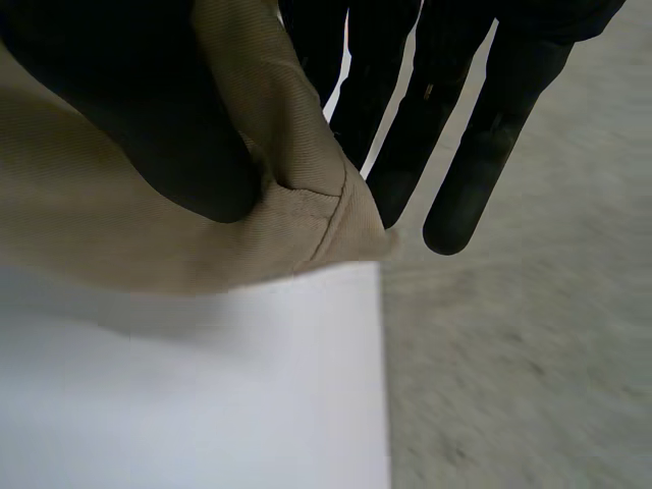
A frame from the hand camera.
Q: Is the spot at (49, 450) less than 0.3 m away from where the picture was taken? Return a boolean.
A: true
Q: So how far away from us is the bench at (203, 386) in this picture?
A: around 0.289 m
Q: What's the depth to the spot at (426, 249)?
A: around 0.537 m
Q: what is distance of the spot at (200, 464) to the camera
A: around 0.272 m
Q: From this vantage point, how far off is the spot at (612, 200)?
A: around 0.460 m
Q: Verify: the spot at (608, 248) has smaller depth from the camera than the spot at (340, 471). Return a boolean.
A: false
